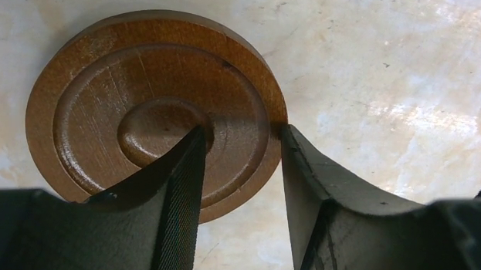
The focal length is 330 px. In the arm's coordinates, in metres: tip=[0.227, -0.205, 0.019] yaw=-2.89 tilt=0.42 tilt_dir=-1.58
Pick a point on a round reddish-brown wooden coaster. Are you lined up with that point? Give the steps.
Round reddish-brown wooden coaster: at (157, 74)
Spot straight below the gripper: (243, 132)
Gap right in the image ~ -0.035 m
Gap up in the image ~ 0.030 m
Image right, in the arm's axes = (cos(yaw), sin(yaw)) = (cos(-2.89), sin(-2.89)) = (-0.969, -0.249)
Image up, in the arm's axes = (-sin(yaw), cos(yaw)) = (0.249, -0.969)
Move = gap right * image right + gap up * image up = -0.035 * (-0.969, -0.249) + 0.030 * (0.249, -0.969) = (0.041, -0.020) m
Goal = tip + move = (0.227, -0.205) + (0.041, -0.020) = (0.268, -0.225) m
Distance to move = sqrt(0.041**2 + (-0.020)**2) = 0.046 m
Lined up (within 0.02 m)? 0.046 >= 0.02, so no
